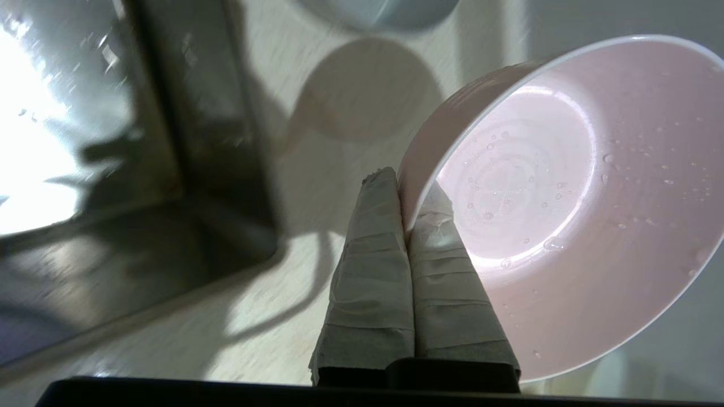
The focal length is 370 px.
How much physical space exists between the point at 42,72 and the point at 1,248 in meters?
0.152

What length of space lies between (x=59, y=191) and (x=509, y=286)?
373mm

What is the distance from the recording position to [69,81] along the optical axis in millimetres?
314

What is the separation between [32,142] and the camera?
0.307 metres

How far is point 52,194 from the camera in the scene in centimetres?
31.6

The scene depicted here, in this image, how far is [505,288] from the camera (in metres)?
0.187

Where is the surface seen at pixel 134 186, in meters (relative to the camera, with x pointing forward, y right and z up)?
(0.348, -0.221, 0.017)

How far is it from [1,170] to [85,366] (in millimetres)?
232

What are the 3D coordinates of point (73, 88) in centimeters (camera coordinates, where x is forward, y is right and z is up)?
(31.7, -25.6, 10.3)

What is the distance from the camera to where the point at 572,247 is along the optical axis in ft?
0.606

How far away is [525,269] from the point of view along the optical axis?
0.189 m

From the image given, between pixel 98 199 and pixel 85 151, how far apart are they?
45 millimetres

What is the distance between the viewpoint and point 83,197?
329 millimetres

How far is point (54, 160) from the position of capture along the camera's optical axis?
12.41 inches

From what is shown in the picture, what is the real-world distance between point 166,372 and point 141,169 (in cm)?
23.1

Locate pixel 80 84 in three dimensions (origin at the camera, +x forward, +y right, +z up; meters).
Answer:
(0.319, -0.251, 0.107)

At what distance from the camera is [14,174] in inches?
11.91
